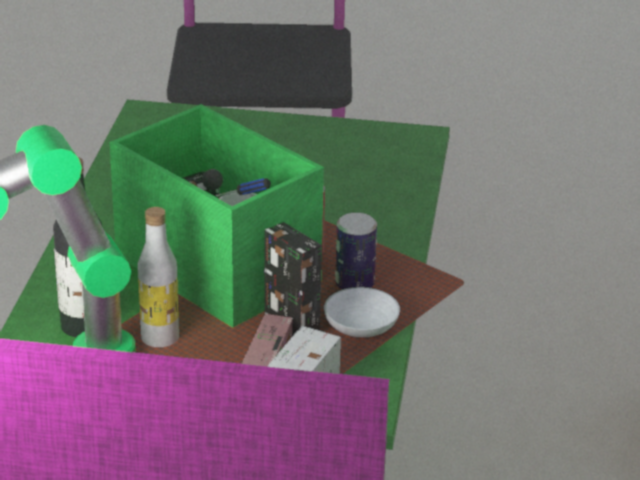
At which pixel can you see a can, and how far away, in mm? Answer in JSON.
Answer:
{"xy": [355, 251], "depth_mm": 2780}

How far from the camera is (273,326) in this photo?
2.670 meters

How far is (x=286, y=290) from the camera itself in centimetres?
268.2

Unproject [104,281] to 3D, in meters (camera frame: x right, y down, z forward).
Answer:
(-0.321, 0.062, 2.531)

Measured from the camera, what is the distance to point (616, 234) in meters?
4.371

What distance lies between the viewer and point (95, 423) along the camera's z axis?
2250 mm

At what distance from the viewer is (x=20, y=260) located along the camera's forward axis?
165.97 inches

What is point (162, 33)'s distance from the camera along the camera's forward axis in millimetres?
5355

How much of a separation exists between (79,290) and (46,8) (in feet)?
9.858

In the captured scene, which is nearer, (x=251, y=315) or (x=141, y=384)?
(x=141, y=384)

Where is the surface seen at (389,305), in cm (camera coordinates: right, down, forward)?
(11.3, 10.6, 276.1)

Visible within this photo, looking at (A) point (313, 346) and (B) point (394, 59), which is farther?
(B) point (394, 59)

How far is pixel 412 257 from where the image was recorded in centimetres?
292.7

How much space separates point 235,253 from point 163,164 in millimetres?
307

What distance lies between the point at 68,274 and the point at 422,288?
598mm

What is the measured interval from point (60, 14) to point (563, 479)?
8.687 feet

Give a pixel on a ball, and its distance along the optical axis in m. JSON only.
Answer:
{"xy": [212, 179], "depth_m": 2.829}

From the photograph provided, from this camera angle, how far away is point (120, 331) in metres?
2.620

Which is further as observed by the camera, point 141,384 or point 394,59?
point 394,59
